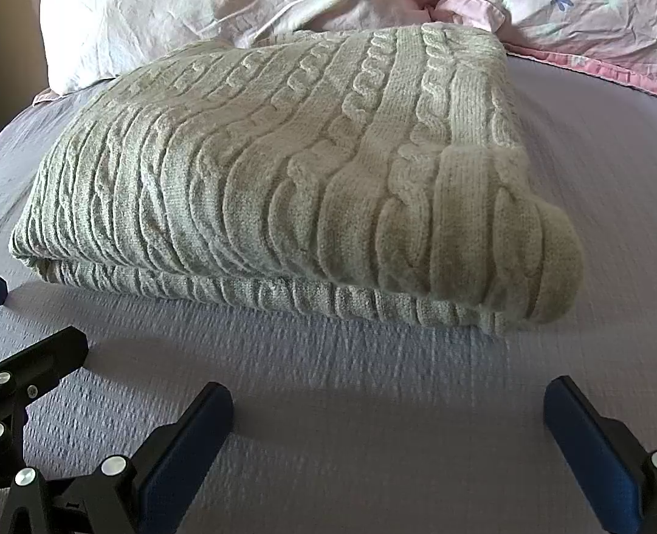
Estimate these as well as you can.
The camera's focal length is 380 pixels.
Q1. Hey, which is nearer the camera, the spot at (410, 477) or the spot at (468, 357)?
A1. spot at (410, 477)

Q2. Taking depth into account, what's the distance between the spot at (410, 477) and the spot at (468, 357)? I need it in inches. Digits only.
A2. 1.8

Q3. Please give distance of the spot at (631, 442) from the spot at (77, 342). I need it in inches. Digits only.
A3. 7.6

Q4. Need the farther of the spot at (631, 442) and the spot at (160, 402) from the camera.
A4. spot at (160, 402)

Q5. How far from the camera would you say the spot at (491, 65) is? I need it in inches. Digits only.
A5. 5.4

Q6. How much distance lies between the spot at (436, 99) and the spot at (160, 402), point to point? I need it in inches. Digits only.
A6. 5.9

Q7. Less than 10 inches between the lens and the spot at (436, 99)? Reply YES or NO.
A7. YES

